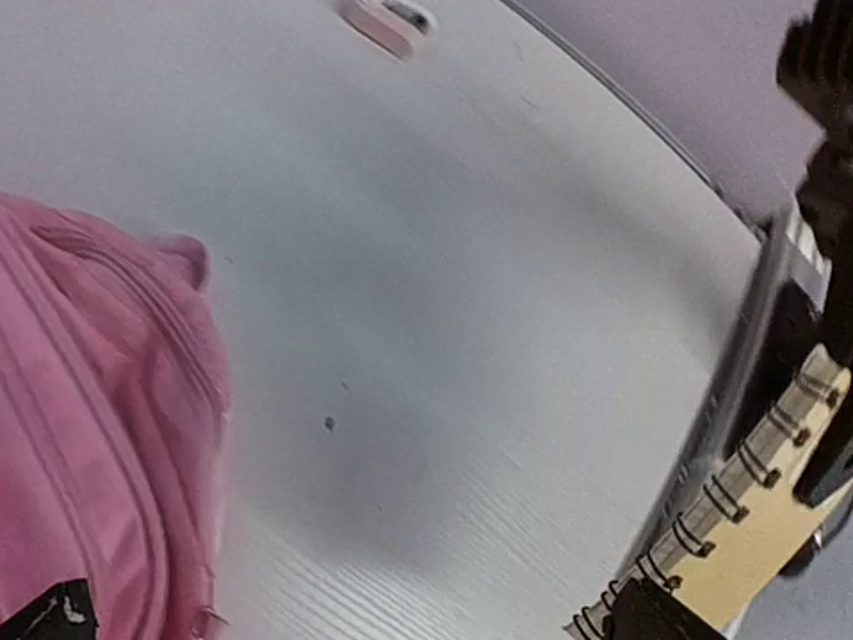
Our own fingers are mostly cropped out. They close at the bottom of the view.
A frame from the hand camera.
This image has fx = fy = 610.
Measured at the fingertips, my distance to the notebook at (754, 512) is 11.0cm.
